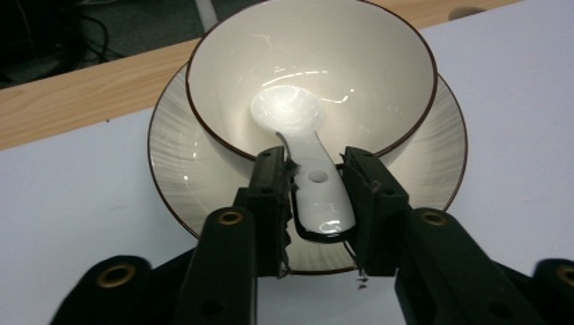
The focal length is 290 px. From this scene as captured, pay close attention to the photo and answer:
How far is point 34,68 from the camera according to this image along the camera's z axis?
1.185 meters

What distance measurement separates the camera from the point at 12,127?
0.794ft

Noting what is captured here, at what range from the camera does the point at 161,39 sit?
1301mm

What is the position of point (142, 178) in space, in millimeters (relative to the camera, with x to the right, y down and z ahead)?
(-94, 10, 190)

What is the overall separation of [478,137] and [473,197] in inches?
1.84

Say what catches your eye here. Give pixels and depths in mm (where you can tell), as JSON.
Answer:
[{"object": "matching saucer", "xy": [439, 156], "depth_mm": 162}, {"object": "white ceramic spoon", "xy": [298, 115]}, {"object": "white bowl", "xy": [325, 41], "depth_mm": 172}]

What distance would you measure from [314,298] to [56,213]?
0.164 metres

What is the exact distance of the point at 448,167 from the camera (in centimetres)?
15.4

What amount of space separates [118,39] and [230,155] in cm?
151.0

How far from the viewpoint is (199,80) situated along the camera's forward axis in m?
0.140

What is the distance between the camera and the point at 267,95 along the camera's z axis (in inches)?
6.81

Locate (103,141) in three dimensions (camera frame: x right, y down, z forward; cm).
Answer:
(-13.0, -1.5, 20.6)

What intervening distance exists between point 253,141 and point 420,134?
0.099 meters

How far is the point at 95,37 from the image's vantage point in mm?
1323

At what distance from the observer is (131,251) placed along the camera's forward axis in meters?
0.165

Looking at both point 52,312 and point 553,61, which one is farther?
point 553,61

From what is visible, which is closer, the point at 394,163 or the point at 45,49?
the point at 394,163

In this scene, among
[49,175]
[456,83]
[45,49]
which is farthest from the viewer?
[45,49]
